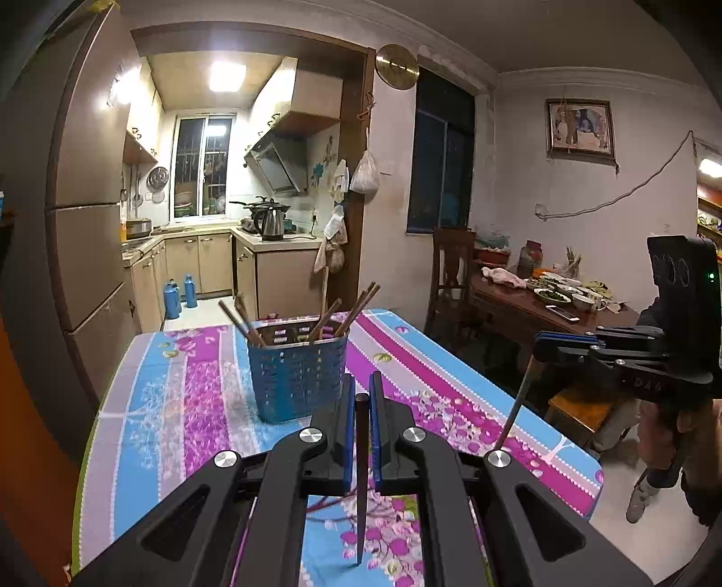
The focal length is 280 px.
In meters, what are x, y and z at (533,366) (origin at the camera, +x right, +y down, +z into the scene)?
(0.128, 0.044, 0.174)

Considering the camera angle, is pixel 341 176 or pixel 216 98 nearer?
pixel 341 176

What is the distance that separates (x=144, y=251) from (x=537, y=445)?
2242 mm

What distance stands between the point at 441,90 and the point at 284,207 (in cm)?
165.8

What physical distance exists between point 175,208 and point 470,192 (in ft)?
10.85

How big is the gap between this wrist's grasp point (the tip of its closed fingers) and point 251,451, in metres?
0.31

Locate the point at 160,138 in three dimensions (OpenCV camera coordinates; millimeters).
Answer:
(-2362, -1997, 2184)

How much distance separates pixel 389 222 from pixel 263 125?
1.46m

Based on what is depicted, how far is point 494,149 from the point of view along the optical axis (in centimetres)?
200.9

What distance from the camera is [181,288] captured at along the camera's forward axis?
2.63 meters

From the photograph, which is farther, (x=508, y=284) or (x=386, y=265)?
(x=386, y=265)

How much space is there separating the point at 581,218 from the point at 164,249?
381.4 cm

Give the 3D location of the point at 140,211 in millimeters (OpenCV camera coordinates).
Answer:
(-2563, -1125, 2336)

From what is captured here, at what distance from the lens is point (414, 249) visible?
6.265ft

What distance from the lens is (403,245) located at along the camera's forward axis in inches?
72.40

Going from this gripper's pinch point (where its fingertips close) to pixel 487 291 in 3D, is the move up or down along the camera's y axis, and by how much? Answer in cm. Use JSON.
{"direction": "up", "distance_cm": 11.2}

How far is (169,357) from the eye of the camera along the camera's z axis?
51.0cm

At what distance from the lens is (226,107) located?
2463 millimetres

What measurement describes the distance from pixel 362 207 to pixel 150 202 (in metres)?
2.68

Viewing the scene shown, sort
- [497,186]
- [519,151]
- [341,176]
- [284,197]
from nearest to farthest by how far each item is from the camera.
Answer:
[341,176] < [519,151] < [497,186] < [284,197]

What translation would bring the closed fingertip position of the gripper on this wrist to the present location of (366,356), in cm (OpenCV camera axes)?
(1.5, 7.3, 48.7)

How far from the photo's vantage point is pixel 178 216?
2772 millimetres

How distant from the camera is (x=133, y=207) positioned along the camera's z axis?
2254mm

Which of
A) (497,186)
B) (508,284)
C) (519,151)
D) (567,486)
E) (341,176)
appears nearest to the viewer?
(567,486)

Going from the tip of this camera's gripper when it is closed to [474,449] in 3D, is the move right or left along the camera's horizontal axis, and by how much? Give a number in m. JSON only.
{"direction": "right", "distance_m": 0.179}

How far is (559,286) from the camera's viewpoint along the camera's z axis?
1159mm

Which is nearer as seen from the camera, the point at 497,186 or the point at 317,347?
the point at 317,347
